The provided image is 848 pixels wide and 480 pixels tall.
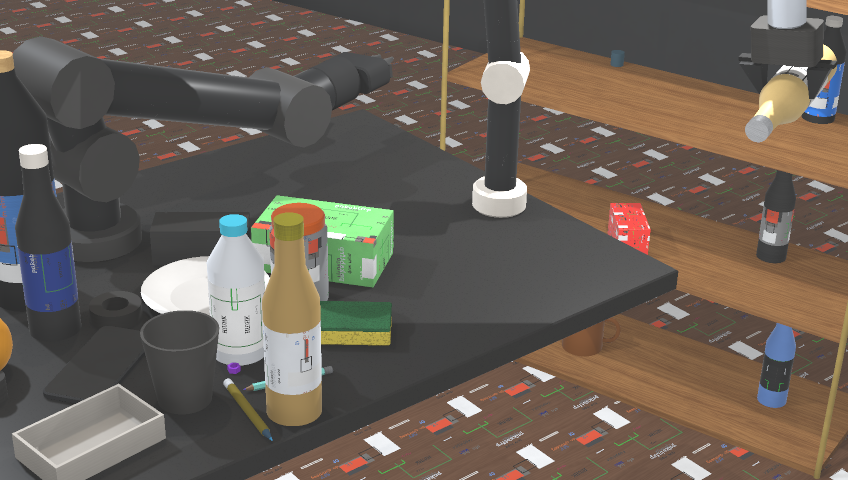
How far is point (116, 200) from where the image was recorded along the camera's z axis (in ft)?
5.688

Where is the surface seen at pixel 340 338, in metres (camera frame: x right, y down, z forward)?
(-0.097, 0.115, 1.553)

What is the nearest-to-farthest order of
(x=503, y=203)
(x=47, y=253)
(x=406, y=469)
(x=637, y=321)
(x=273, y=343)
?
(x=273, y=343)
(x=47, y=253)
(x=503, y=203)
(x=406, y=469)
(x=637, y=321)

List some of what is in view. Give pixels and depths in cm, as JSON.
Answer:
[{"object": "sponge", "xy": [355, 323], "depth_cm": 155.4}, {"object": "bottle", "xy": [45, 253], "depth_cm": 150.0}]

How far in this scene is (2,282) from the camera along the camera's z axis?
1.597 m

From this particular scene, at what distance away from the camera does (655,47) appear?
14.124 ft

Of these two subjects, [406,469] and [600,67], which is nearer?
[406,469]

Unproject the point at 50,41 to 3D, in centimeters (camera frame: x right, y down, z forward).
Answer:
(-46.1, -24.5, 164.3)

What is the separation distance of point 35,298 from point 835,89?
162.2cm

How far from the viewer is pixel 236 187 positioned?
6.334 ft

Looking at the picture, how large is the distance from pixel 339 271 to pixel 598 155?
2.366m

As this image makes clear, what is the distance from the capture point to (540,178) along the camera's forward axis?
3.035m

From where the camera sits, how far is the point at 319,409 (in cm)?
142.7

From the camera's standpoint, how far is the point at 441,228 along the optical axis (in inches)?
71.98

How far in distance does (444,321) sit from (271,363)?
0.291 metres

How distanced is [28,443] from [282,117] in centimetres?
67.4

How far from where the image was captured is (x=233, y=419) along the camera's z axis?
1423 millimetres

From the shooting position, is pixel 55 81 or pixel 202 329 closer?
pixel 202 329
